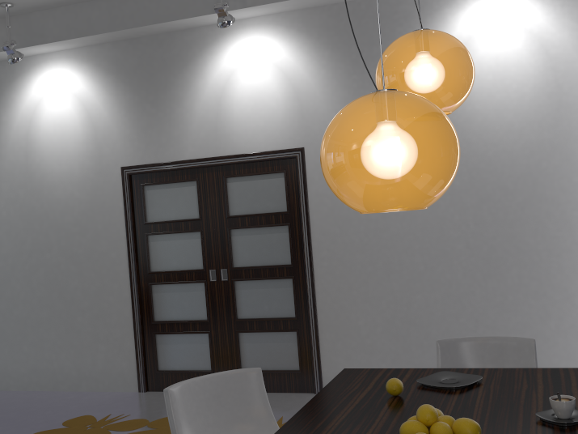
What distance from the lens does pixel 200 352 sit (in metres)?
6.39

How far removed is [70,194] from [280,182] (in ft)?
6.82

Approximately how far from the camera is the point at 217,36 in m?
6.20

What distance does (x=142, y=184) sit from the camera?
6500 mm

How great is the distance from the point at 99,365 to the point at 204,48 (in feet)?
10.0

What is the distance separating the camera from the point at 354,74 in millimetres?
5811

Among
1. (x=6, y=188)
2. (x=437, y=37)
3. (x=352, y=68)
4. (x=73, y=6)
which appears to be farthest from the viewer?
(x=6, y=188)

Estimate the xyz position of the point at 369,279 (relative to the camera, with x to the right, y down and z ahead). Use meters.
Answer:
(0.65, 0.51, 5.83)

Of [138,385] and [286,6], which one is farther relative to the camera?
[138,385]

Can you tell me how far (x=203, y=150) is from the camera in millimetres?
6272

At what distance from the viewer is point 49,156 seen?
6797mm

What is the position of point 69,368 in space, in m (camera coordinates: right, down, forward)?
(-2.07, 1.44, 6.81)

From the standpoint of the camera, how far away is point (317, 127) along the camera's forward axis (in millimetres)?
5929

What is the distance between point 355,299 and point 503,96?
6.48 feet

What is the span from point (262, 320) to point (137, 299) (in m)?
1.21

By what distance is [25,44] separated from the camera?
6.48 meters

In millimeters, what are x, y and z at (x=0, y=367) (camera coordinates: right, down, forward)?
(-2838, 1474, 7068)

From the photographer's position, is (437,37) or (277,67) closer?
(437,37)

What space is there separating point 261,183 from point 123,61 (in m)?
1.73

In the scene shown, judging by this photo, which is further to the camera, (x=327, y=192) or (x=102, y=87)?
(x=102, y=87)

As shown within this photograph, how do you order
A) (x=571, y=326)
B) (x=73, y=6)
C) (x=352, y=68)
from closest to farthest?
(x=571, y=326) → (x=352, y=68) → (x=73, y=6)

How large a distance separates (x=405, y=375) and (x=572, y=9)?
11.3 feet

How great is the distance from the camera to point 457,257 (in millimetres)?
5597
